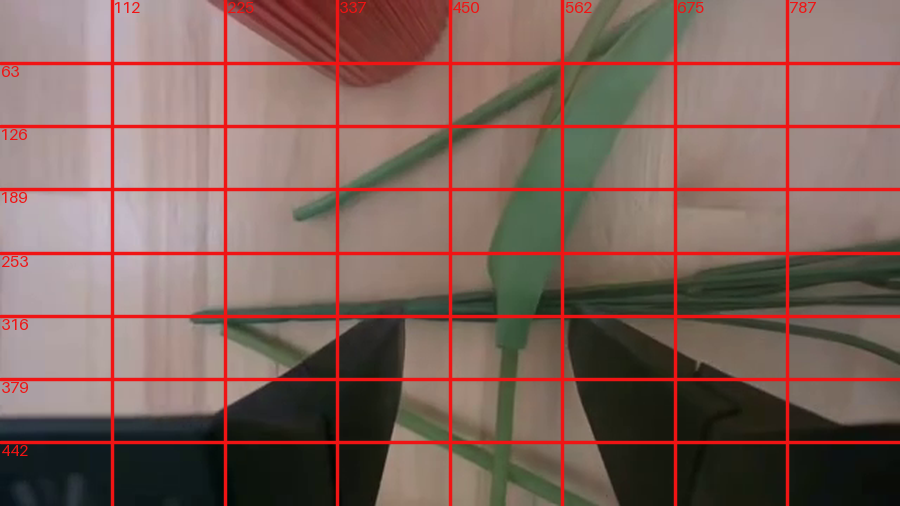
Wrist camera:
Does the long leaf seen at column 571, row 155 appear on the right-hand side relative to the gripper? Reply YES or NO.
YES

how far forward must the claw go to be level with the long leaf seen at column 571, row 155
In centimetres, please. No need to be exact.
2cm

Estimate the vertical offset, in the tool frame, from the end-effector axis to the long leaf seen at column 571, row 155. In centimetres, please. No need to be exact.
up 4cm

